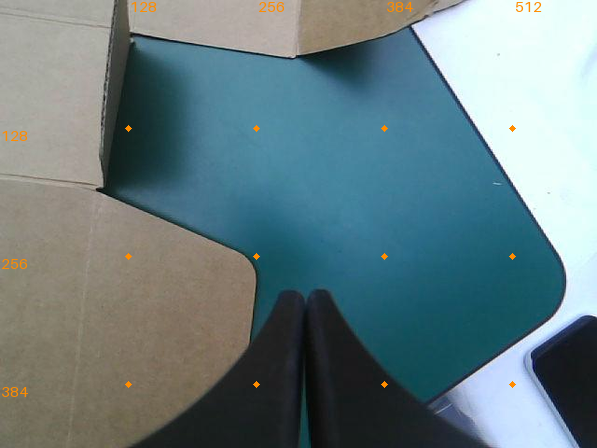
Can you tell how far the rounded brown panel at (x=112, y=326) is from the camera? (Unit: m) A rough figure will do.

0.27 m

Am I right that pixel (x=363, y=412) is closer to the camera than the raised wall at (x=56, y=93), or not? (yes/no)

yes

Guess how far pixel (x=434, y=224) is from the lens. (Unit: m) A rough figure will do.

0.29 m

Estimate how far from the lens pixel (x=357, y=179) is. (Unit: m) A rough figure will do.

0.29 m

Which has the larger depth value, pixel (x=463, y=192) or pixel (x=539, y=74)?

pixel (x=539, y=74)

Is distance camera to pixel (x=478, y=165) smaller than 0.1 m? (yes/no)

no

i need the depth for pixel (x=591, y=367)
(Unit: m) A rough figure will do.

0.33 m

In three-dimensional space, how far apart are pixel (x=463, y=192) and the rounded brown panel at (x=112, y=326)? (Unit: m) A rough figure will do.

0.22 m

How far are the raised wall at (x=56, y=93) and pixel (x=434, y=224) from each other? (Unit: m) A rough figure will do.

0.24 m

